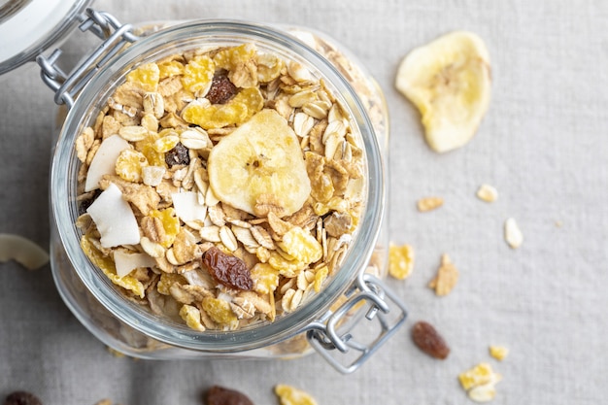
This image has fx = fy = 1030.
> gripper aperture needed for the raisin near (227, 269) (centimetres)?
0.8 cm
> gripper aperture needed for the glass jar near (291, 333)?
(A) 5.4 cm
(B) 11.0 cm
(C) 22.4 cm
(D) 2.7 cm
B
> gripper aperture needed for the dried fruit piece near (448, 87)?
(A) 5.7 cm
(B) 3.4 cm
B
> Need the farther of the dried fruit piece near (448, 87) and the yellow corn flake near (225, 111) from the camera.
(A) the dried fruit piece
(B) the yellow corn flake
A
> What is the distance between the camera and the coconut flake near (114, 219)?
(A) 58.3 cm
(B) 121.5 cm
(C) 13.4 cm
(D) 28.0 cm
D
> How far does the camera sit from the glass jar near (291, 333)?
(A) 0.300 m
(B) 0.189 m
A
